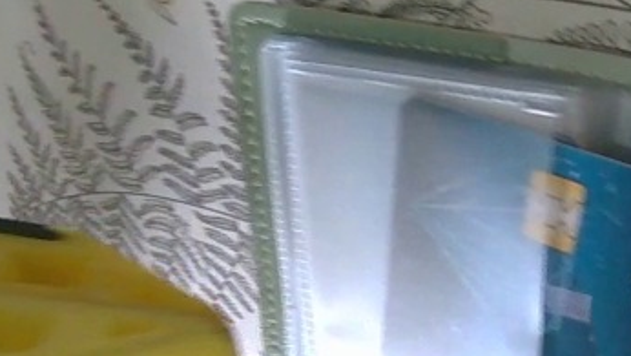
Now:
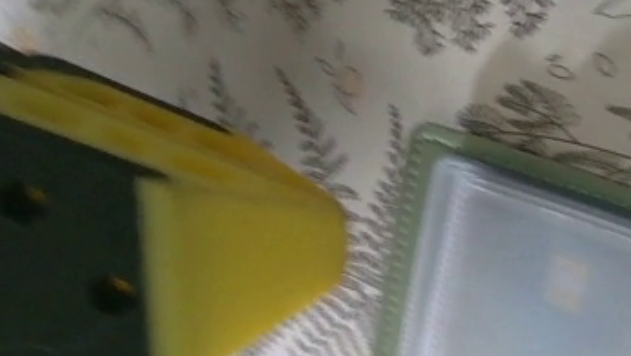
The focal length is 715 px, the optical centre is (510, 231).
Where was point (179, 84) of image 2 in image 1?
[16, 40]
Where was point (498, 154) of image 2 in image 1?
[322, 23]
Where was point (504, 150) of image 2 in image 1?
[326, 16]
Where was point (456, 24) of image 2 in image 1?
out of view
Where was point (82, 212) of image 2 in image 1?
out of view
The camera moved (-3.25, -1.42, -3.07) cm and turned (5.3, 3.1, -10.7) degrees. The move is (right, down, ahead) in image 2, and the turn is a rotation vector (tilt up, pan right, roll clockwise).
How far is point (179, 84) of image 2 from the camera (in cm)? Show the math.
Same point in image 1: (16, 40)
Lens distortion: too large to triangulate
Depth by eye ≈ 22.4 cm
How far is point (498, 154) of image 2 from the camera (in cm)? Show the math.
Same point in image 1: (322, 23)
Lens distortion: small
With the camera's turn undone = (322, 23) rotated by (-5.3, -3.1, 10.7) degrees = (321, 56)
Disparity in x = 321 - 498 = -177 px
Pixels from centre = 321 - 510 = -189 px
Depth = (focal length * move right - pixels from centre * move ahead) / disparity = (715 * (-3.25) - (-189) * (-3.07)) / (-177) = (-2323.75 - 580.23) / (-177) = -2903.98 / (-177) = 16.4 cm
